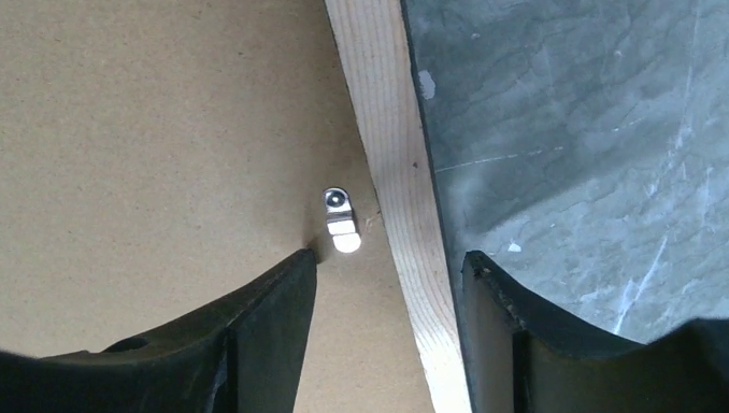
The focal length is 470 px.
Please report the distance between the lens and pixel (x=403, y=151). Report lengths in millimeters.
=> I'd say 123 mm.
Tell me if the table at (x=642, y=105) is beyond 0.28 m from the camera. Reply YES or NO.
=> NO
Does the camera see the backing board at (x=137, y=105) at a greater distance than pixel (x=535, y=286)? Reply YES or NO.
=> NO
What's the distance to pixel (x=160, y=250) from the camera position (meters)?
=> About 0.173 m.
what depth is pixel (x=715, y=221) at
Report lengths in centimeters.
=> Around 14.5 cm.
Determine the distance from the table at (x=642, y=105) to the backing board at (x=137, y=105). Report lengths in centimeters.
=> About 14.3 cm apart.
